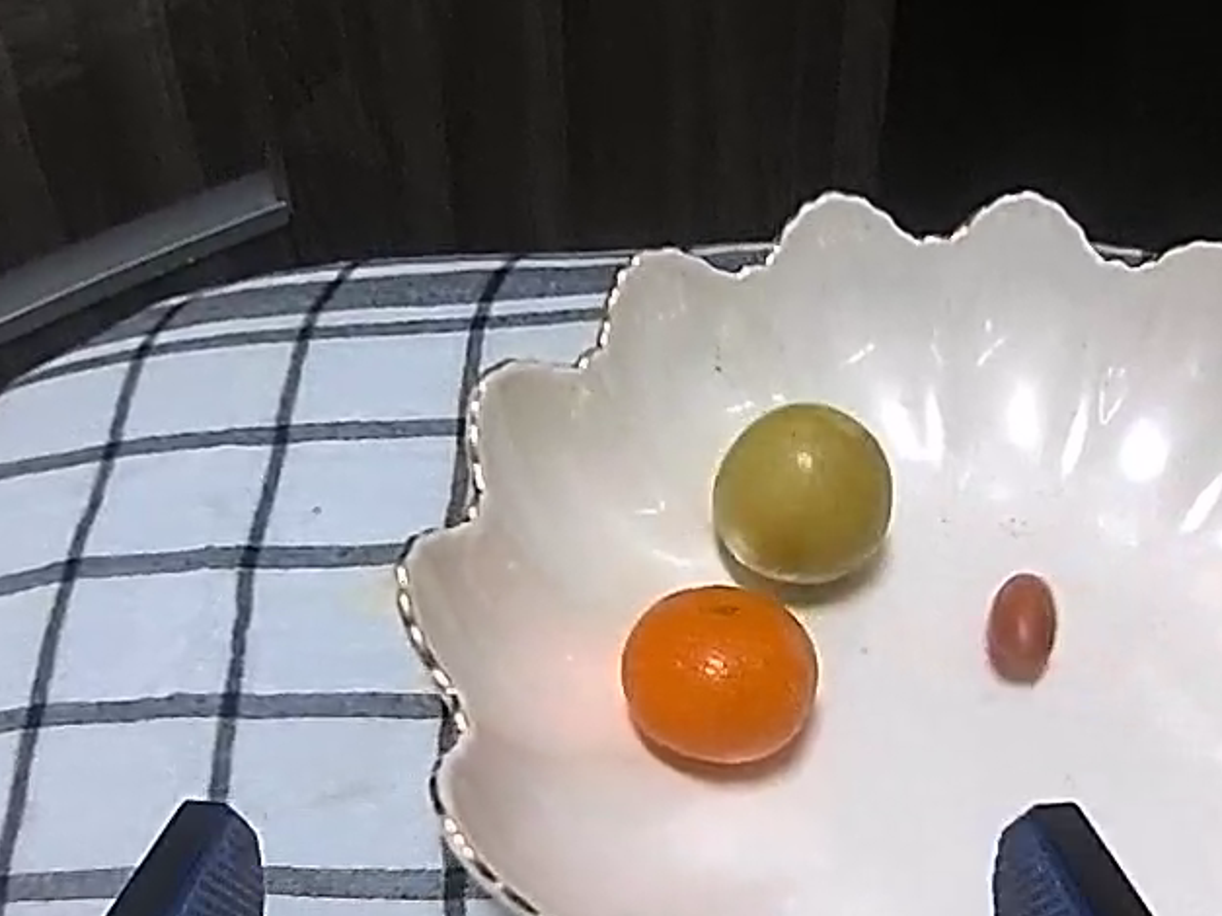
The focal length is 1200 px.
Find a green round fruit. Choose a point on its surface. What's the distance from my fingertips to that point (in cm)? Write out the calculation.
Where the fingertips would meet: pixel (627, 824), depth ≈ 13.1 cm
Green round fruit: pixel (803, 494), depth ≈ 30.0 cm
Ahead = object depth - fingertip depth = 30.0 - 13.1 = 16.9 cm
Right of the fingertips ≈ 4.4 cm
Down from the fingertips ≈ -3.9 cm
Straight-line distance = √(ahead² + right² + down²) = √(16.9² + 4.4² + (-3.9)²) = 17.9 cm
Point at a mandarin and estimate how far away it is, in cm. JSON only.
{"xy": [722, 675], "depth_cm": 27.1}
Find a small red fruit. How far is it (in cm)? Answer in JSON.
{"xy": [1018, 630], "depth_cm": 30.1}
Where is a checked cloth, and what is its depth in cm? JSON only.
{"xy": [176, 548], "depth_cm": 35.0}
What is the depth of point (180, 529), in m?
0.356
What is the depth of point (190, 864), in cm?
9.8
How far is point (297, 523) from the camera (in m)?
0.358
